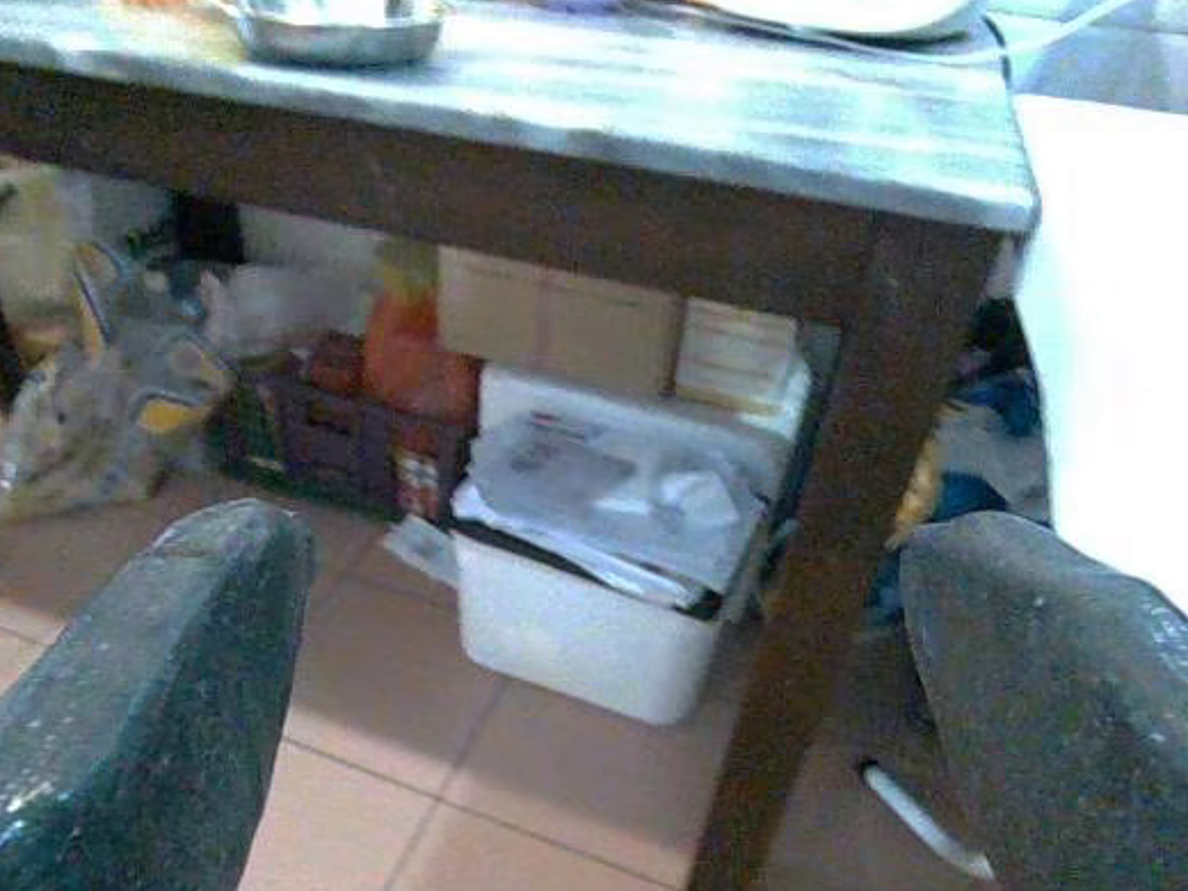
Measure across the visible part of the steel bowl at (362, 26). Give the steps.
Real span ≈ 12.5 cm
Endpoints: (236, 26), (439, 26)
Span in the image = 439 - 236 = 203 px
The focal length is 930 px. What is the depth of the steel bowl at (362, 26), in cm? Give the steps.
Depth = focal length × real span / span in the image = 930 × 12.5 / 203 = 57.3 cm
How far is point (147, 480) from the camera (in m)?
1.290
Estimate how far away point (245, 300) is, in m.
1.246
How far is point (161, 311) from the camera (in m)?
1.218
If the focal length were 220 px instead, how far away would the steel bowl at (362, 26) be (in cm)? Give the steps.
Depth = focal length × real span / span in the image = 220 × 12.5 / 203 = 13.5 cm
